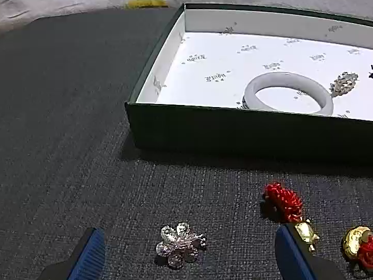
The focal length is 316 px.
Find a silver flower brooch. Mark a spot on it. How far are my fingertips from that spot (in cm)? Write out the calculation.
Where the fingertips would meet: pixel (189, 234), depth ~ 13.1 cm
Silver flower brooch: pixel (181, 245), depth ~ 13.9 cm
Forward = object depth - fingertip depth = 13.9 - 13.1 = 0.8 cm
Right of the fingertips ~ -0.4 cm
Down from the fingertips ~ 0.8 cm
Straight-line distance = sqrt(forward**2 + right**2 + down**2) = sqrt(0.8**2 + (-0.4)**2 + 0.8**2) = 1.2 cm
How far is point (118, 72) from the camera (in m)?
0.29
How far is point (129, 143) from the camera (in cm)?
20.6
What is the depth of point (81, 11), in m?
0.54
